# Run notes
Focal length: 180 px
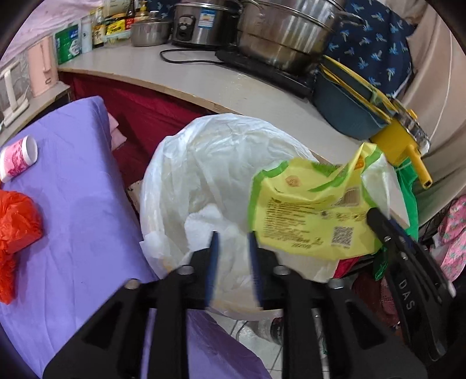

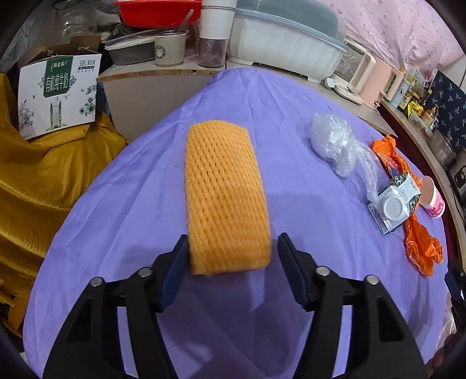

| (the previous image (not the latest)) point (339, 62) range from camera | 0.52 m |
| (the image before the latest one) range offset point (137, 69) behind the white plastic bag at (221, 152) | 0.05 m |
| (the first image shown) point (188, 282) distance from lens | 0.07 m |
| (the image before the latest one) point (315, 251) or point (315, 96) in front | point (315, 251) |
